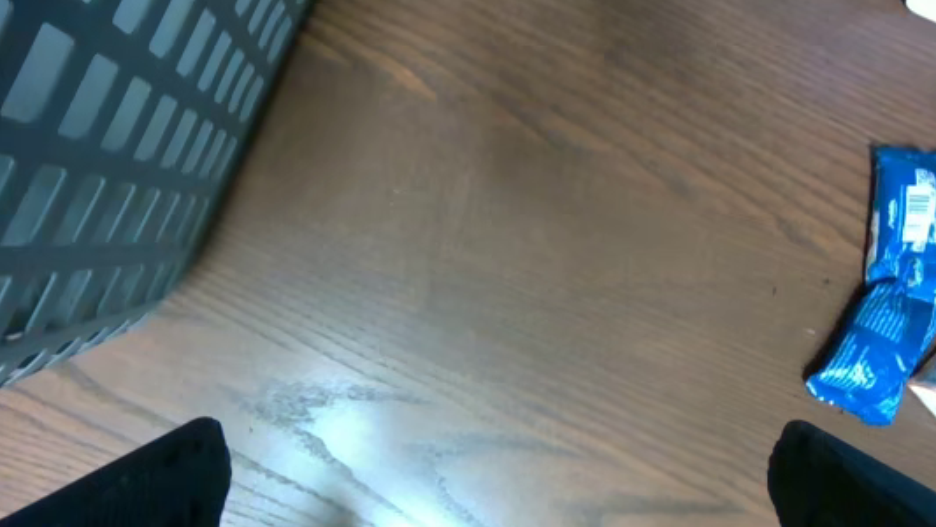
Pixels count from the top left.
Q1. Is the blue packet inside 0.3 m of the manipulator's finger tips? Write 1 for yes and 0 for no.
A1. 0

